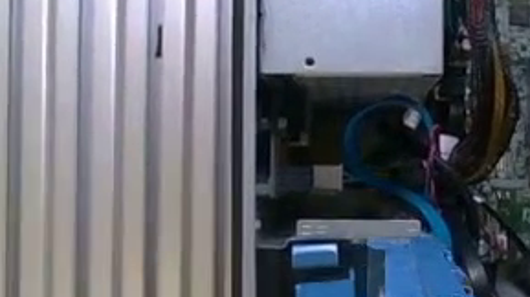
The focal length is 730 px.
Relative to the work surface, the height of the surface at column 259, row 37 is 164 mm.
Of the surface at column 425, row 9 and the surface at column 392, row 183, the surface at column 392, row 183 is lower.
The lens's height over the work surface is 409 mm.
